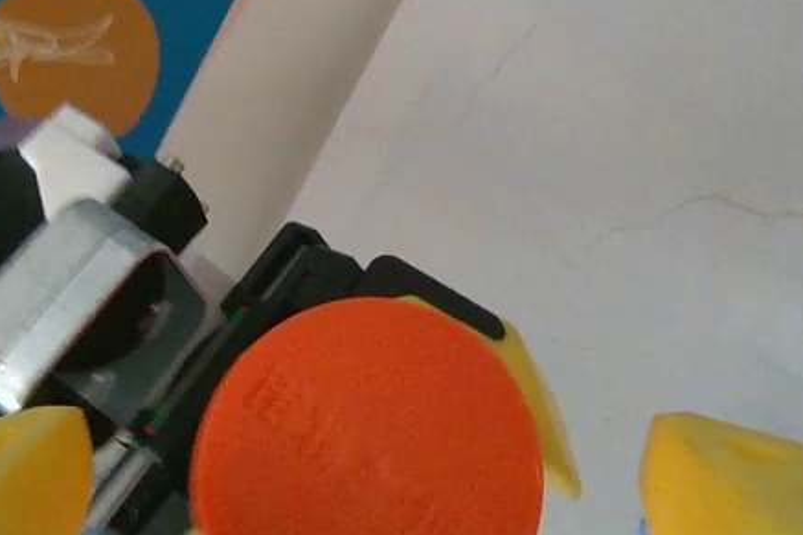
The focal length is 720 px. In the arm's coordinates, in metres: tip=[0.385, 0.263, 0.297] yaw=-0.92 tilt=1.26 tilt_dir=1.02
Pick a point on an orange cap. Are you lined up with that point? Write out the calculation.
Orange cap: pixel (366, 489)
Spot straight below the gripper: (405, 454)
Error right in the picture ≈ -0.006 m
Error up in the picture ≈ -0.004 m
Picture right, in the arm's axes = (cos(yaw), sin(yaw)) = (cos(-0.92), sin(-0.92)) = (0.606, -0.796)
Picture up, in the arm's axes = (-sin(yaw), cos(yaw)) = (0.796, 0.606)
Move = error right × picture right + error up × picture up = -0.006 × (0.606, -0.796) + (-0.004) × (0.796, 0.606) = (-0.007, 0.002) m
New position = tip + move = (0.385, 0.263) + (-0.007, 0.002) = (0.378, 0.265) m
Distance to move = √((-0.007)² + 0.002²) = 0.007 m
Lined up (within 0.02 m)? 0.007 < 0.02, so yes
